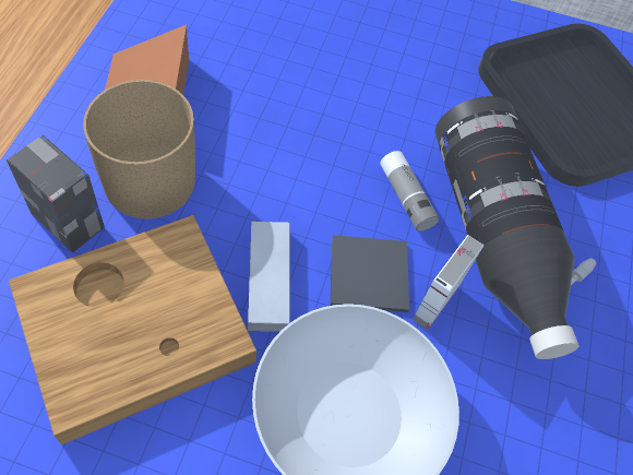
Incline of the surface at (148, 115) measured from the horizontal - 88°
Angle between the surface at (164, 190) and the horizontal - 88°
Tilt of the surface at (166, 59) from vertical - 58°
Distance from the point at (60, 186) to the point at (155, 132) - 4.8 in
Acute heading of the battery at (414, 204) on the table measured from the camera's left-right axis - 68°
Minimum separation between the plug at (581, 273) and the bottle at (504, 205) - 0.5 in
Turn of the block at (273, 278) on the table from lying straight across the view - 89°
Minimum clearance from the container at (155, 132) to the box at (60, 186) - 0.6 in
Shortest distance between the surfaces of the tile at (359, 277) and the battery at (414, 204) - 0.5 in
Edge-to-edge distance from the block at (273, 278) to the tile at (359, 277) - 1.3 in
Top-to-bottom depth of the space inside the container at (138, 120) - 3.0 in
